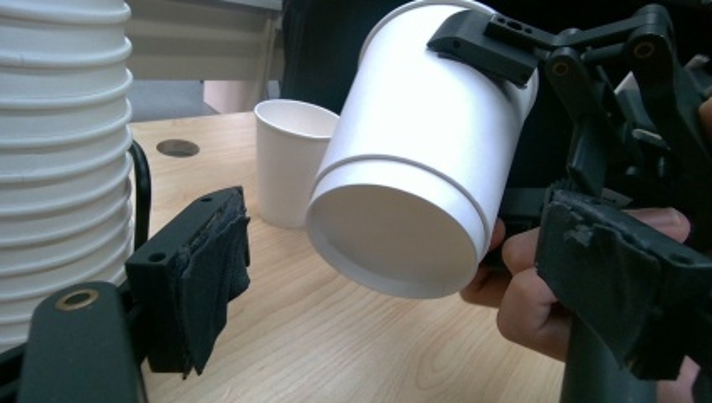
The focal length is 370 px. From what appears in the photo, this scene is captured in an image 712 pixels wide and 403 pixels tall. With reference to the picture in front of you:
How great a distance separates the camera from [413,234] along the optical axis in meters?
0.114

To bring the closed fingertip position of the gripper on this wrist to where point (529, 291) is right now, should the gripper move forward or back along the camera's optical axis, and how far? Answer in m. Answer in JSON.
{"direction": "forward", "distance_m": 0.022}

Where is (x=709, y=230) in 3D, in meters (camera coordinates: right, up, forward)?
(0.130, -0.011, 0.134)

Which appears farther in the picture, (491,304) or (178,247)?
(491,304)

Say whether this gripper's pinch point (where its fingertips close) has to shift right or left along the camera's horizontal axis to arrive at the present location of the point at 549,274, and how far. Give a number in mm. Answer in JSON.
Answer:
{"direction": "right", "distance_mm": 40}

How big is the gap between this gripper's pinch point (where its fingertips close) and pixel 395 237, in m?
0.007

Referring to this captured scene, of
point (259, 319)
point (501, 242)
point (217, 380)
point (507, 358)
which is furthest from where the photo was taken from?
point (507, 358)

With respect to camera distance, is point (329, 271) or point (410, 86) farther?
point (329, 271)

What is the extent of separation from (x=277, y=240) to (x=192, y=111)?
2.121m

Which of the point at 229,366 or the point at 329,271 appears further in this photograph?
the point at 329,271

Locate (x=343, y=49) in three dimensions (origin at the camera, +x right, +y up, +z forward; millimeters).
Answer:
(-53, 640, 1531)

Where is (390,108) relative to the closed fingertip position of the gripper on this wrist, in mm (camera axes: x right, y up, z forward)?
(2, 39, 9)

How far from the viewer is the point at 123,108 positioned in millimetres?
157

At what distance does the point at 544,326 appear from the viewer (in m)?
0.136

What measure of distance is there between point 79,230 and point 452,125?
0.158 m

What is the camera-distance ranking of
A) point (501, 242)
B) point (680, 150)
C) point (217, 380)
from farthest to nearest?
point (217, 380) > point (501, 242) > point (680, 150)

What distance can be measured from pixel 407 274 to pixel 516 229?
0.076 metres

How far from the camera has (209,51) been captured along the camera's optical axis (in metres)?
1.669

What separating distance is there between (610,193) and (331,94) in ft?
5.171

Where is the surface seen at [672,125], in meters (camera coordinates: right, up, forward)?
(0.100, 0.024, 0.114)

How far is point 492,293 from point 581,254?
0.107 meters

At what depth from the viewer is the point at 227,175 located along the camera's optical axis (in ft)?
1.416

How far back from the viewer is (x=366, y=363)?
264mm

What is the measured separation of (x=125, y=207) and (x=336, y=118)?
0.227 metres

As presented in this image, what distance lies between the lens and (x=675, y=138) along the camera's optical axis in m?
0.116

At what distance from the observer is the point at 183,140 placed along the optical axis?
47.8cm

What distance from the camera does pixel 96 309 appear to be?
0.060m
